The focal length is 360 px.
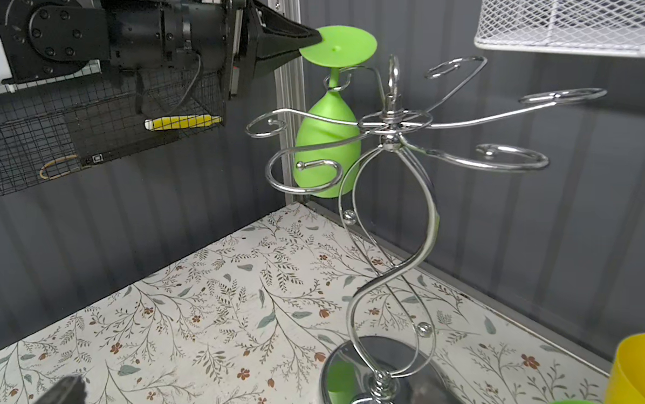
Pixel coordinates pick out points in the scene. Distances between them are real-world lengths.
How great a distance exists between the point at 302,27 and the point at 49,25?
22.6cm

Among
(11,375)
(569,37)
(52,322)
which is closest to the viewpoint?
(569,37)

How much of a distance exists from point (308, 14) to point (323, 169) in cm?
45.3

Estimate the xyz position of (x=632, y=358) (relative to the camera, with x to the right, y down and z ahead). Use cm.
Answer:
(23.1, 11.2, 33.9)

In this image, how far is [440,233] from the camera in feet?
2.175

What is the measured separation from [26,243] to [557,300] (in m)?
0.797

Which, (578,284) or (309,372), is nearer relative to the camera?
(309,372)

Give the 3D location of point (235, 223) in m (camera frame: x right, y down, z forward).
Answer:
(-0.203, 0.046, 0.809)

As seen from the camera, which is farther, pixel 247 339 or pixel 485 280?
pixel 485 280

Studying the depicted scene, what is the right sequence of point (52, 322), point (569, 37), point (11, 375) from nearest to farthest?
point (569, 37) → point (11, 375) → point (52, 322)

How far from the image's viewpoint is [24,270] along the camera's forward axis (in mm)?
530

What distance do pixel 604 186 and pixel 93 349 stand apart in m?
0.695

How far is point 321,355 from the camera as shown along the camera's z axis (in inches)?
20.12

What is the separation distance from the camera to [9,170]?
1.435ft

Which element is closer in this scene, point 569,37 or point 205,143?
point 569,37

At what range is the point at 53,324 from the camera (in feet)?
1.777

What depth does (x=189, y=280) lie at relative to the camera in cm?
63.4

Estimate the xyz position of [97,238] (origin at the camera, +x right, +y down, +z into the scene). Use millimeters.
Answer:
(-413, 65, 599)

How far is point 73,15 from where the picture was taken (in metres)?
0.229

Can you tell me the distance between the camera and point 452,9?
510 millimetres

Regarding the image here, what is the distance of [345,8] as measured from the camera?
2.053 feet

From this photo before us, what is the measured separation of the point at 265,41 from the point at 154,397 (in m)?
0.432

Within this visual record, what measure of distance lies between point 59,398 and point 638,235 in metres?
0.558
